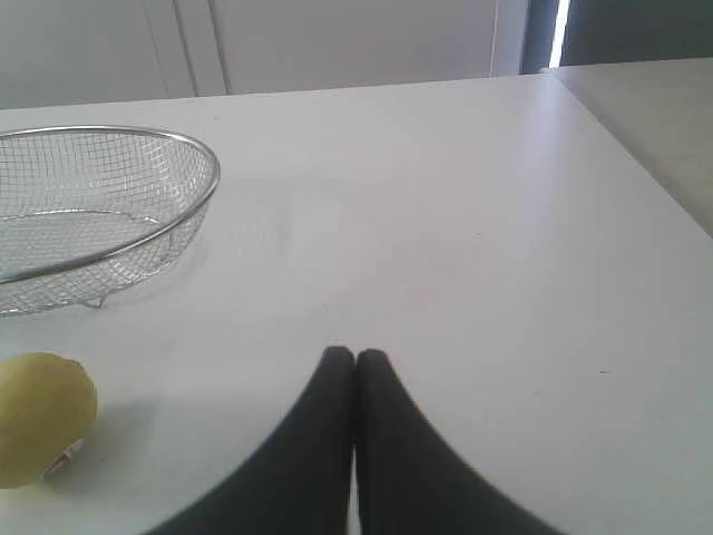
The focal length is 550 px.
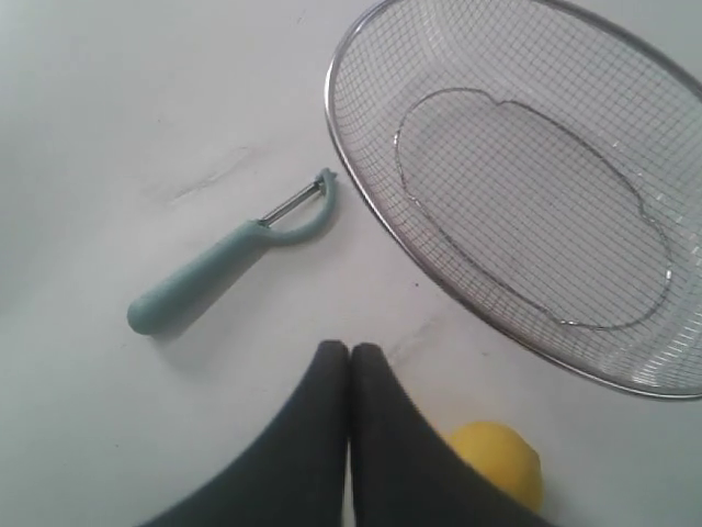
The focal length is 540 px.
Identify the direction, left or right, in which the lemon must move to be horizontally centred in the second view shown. left
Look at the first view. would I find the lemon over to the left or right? left
